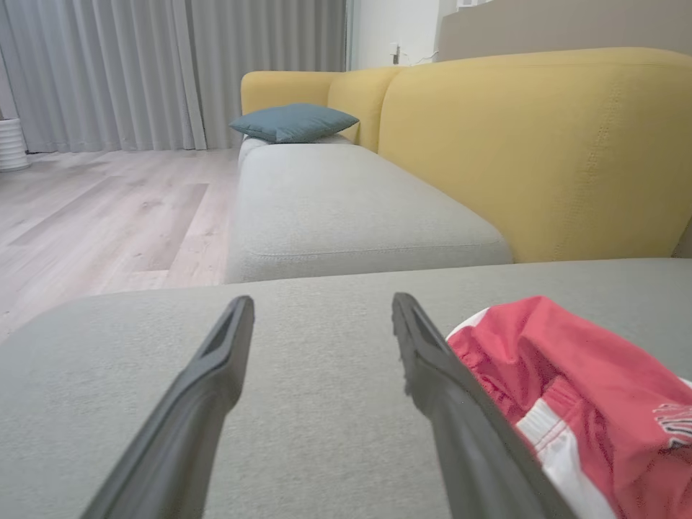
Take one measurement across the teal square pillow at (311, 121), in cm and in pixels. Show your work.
Real span ≈ 64.8 cm
Opposite edges: (231, 126), (358, 119)
Span in the image = sqrt((358 - 231)^2 + (126 - 119)^2) = 127 px
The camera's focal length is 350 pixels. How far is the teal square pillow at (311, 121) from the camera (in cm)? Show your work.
Depth = focal length * real span / span in the image = 350 * 64.8 / 127 = 178.6 cm
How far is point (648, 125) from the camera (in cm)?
54.3
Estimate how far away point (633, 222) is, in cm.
62.2
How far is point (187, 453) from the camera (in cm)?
6.1
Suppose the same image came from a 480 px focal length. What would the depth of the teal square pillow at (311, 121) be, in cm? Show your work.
Depth = focal length * real span / span in the image = 480 * 64.8 / 127 = 244.9 cm
